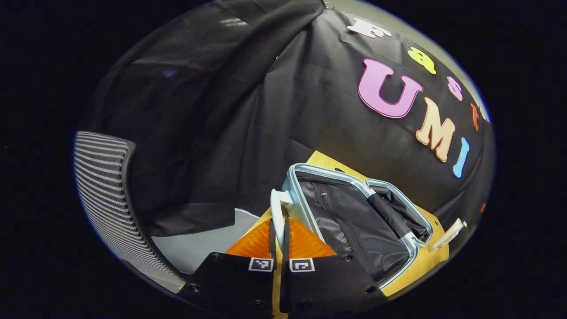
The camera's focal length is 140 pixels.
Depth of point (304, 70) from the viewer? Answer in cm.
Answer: 56.5 cm
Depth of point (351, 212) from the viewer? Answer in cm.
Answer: 23.6 cm
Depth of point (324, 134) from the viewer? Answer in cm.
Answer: 65.2 cm
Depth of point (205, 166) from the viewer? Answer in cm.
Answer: 60.2 cm
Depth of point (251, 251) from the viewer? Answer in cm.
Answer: 7.7 cm
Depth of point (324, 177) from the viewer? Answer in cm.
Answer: 29.8 cm
